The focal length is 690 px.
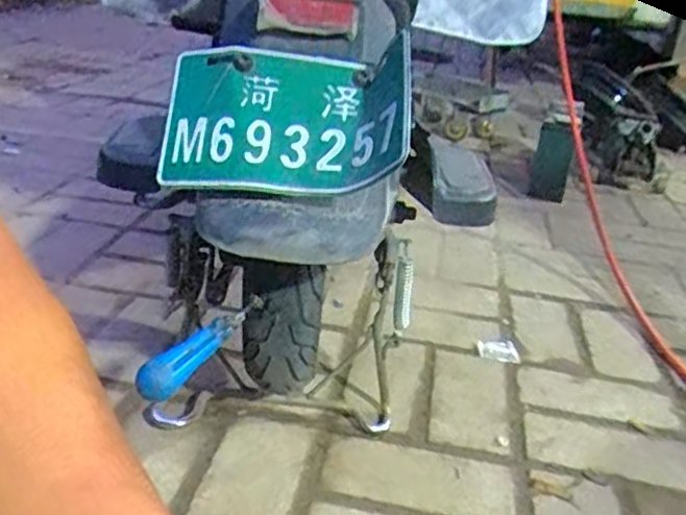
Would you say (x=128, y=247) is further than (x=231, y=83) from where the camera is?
Yes

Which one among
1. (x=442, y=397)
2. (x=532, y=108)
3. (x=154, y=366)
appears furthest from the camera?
(x=532, y=108)

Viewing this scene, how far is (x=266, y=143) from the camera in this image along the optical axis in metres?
0.454

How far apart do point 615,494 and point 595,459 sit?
0.070m

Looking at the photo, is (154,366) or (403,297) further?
(403,297)

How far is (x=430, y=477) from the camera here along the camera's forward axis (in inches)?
26.47

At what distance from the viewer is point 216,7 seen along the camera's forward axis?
1.279 meters

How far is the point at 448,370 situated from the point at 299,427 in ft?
0.732

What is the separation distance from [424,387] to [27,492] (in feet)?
2.032

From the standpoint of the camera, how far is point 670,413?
32.35 inches

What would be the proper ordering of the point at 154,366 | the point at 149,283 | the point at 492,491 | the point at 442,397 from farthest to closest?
the point at 149,283
the point at 442,397
the point at 492,491
the point at 154,366

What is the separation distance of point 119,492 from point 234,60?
310mm

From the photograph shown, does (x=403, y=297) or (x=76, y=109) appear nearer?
(x=403, y=297)

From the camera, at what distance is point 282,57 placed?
48.5cm

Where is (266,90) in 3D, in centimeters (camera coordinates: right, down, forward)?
(-5.1, -11.2, 46.4)

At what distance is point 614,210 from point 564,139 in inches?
9.77

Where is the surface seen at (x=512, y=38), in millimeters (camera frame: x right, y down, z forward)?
(320, -415, 1311)

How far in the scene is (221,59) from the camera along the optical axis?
0.474 meters

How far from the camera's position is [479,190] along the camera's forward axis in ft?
2.199

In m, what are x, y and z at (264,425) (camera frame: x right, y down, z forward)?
(-0.081, 0.173, 0.714)

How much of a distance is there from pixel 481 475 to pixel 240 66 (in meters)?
0.454

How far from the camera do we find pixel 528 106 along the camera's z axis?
7.474ft

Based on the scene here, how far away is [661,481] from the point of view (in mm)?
720
